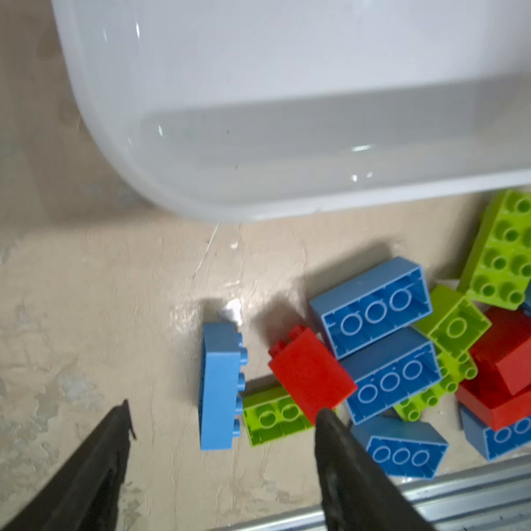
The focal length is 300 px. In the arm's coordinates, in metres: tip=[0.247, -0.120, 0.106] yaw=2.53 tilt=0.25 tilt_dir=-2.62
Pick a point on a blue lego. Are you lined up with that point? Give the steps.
Blue lego: at (223, 352)
Going straight down, the gripper lands at: (203, 305)
Error right in the image: about 0.009 m
Error up in the image: about -0.014 m
Image right, in the arm's axes = (cos(yaw), sin(yaw)) = (cos(2.53), sin(2.53)) = (-0.819, 0.574)
Image up, in the arm's axes = (-sin(yaw), cos(yaw)) = (-0.574, -0.819)
Move = error right * image right + error up * image up = 0.009 * (-0.819, 0.574) + (-0.014) * (-0.574, -0.819) = (0.001, 0.017) m
Goal = tip + move = (0.247, -0.120) + (0.001, 0.017) = (0.248, -0.103) m
Length of the move = sqrt(0.001^2 + 0.017^2) = 0.017 m
Lined up (within 0.02 m)? 0.017 < 0.02, so yes
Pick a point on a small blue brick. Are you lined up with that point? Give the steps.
Small blue brick: at (494, 443)
Going straight down, the gripper lands at: (203, 305)
Error right in the image: about 0.214 m
Error up in the image: about -0.106 m
Image right, in the arm's axes = (cos(yaw), sin(yaw)) = (cos(2.53), sin(2.53)) = (-0.819, 0.574)
Image up, in the arm's axes = (-sin(yaw), cos(yaw)) = (-0.574, -0.819)
Move = error right * image right + error up * image up = 0.214 * (-0.819, 0.574) + (-0.106) * (-0.574, -0.819) = (-0.114, 0.210) m
Goal = tip + move = (0.247, -0.120) + (-0.114, 0.210) = (0.133, 0.090) m
Length of the move = sqrt((-0.114)^2 + 0.210^2) = 0.239 m
Lined up (within 0.02 m)? 0.239 >= 0.02, so no
